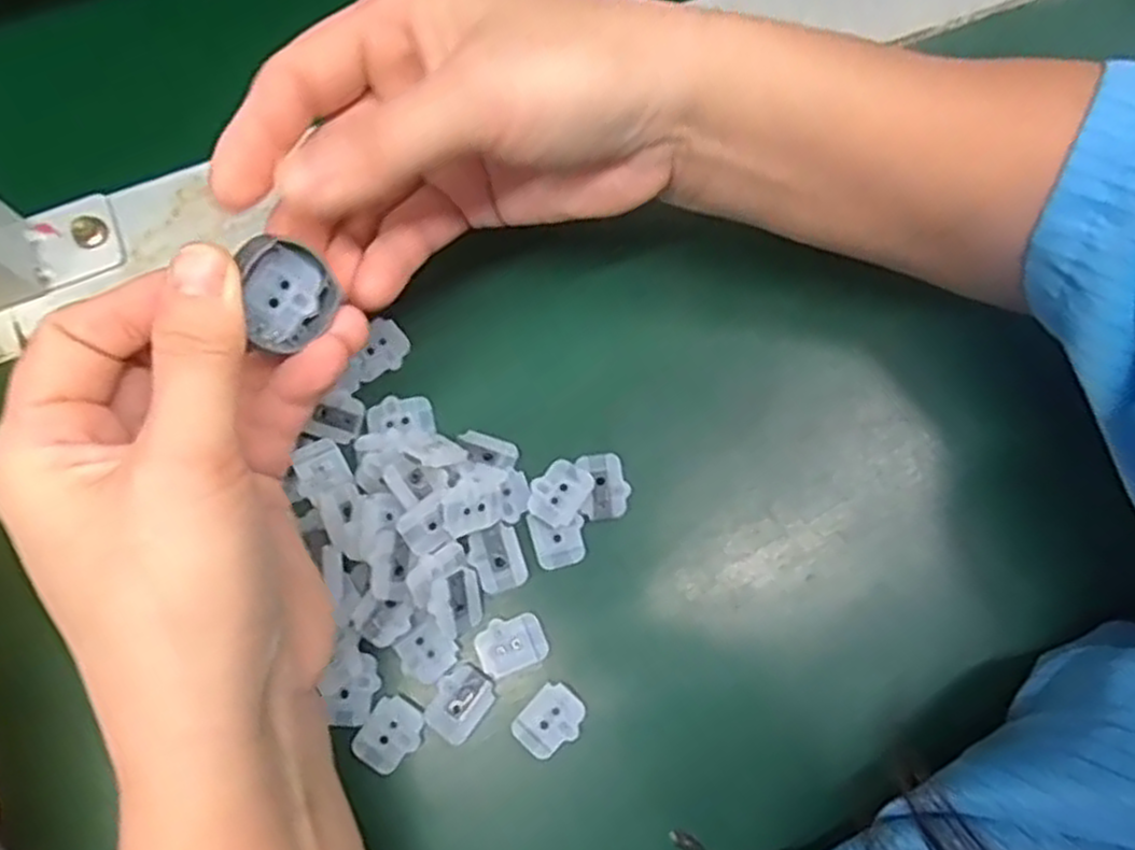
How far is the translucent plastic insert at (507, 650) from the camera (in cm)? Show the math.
Edges: (477, 656), (543, 629)
True size ~ 2.3 cm
Size in the image = sqrt((543 - 477)**2 + (656 - 629)**2) = 71 px
Focal length ~ 800 px
Depth = focal length * true size / size in the image = 800 * 2.3 / 71 = 25.9 cm
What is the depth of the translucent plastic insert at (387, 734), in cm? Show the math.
Edges: (412, 704), (369, 766)
True size ~ 2.3 cm
Size in the image = sqrt((412 - 369)**2 + (766 - 704)**2) = 75 px
Depth = focal length * true size / size in the image = 800 * 2.3 / 75 = 24.5 cm
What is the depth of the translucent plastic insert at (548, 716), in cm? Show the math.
Edges: (577, 696), (524, 748)
True size ~ 2.3 cm
Size in the image = sqrt((577 - 524)**2 + (748 - 696)**2) = 74 px
Depth = focal length * true size / size in the image = 800 * 2.3 / 74 = 24.9 cm
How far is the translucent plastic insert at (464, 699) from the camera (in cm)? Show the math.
Edges: (482, 671), (436, 732)
True size ~ 2.4 cm
Size in the image = sqrt((482 - 436)**2 + (732 - 671)**2) = 76 px
Depth = focal length * true size / size in the image = 800 * 2.4 / 76 = 25.3 cm
